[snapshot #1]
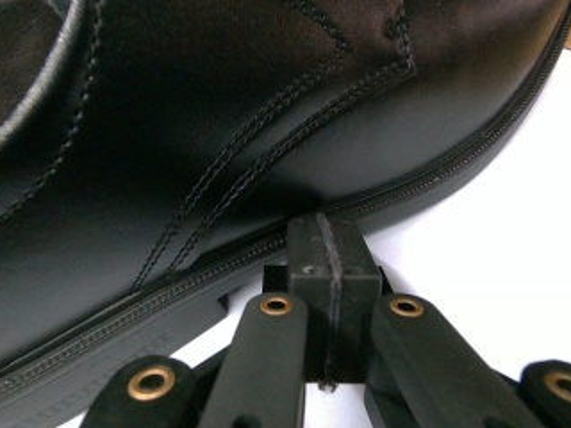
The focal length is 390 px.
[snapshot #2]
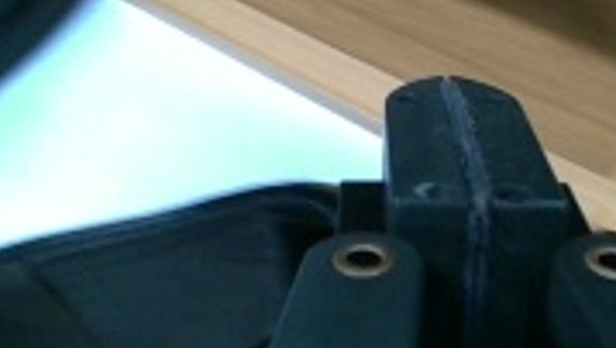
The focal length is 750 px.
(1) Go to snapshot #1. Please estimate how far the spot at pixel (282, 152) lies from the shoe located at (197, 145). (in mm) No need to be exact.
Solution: 19 millimetres
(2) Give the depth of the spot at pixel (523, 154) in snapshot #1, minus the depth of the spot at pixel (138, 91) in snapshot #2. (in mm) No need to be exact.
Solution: -153 millimetres
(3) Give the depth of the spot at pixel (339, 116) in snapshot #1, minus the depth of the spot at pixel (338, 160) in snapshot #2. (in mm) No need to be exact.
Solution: -181 millimetres
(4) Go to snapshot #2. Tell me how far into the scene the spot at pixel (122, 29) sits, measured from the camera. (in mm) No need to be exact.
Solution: 313 millimetres
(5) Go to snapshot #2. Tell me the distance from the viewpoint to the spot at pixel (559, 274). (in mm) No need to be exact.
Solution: 70 millimetres
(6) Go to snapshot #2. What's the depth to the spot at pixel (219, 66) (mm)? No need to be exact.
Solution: 294 millimetres
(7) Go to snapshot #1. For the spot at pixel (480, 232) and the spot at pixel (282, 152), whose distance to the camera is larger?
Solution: The spot at pixel (480, 232)
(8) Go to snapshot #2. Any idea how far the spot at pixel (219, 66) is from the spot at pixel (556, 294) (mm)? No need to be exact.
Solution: 236 millimetres
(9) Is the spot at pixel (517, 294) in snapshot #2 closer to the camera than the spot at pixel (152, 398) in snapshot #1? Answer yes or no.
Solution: No
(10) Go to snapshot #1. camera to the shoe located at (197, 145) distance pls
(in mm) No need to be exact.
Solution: 68 millimetres
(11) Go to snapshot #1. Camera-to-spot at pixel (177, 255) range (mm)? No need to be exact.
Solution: 83 millimetres
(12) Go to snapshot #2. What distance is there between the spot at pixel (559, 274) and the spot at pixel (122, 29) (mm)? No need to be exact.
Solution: 272 millimetres
